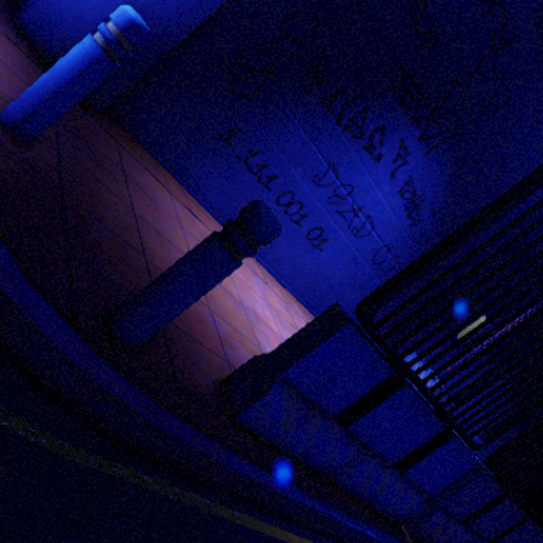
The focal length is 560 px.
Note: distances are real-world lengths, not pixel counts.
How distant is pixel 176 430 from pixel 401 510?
113 inches

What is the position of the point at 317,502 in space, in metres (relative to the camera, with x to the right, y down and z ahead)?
(0.32, 1.67, 3.83)

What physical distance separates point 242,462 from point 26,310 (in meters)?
1.43

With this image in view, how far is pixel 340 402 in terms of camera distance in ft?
13.0

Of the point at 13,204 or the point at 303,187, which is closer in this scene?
the point at 13,204

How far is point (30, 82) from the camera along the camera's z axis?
524 centimetres

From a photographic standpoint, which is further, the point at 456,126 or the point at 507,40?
the point at 456,126

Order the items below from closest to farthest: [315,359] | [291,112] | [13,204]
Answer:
[13,204] → [315,359] → [291,112]

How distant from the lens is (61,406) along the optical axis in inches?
110

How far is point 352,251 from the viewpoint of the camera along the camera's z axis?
27.9 feet

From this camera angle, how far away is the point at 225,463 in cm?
317

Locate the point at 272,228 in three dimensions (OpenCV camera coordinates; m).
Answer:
(0.03, -0.20, 3.08)

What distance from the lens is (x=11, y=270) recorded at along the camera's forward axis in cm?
293

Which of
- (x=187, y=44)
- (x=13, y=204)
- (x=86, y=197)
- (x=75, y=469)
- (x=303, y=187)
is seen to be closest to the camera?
(x=75, y=469)

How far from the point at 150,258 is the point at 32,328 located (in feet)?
6.20

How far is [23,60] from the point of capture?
5.52 m

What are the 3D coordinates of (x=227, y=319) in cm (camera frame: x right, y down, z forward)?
(-36, 46, 512)

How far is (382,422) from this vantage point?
4.20 m

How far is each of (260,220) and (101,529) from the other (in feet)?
5.40

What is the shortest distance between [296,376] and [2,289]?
68.5 inches

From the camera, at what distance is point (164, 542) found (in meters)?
2.59

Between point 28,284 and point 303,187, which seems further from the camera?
point 303,187

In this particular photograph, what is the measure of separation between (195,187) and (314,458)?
420 centimetres
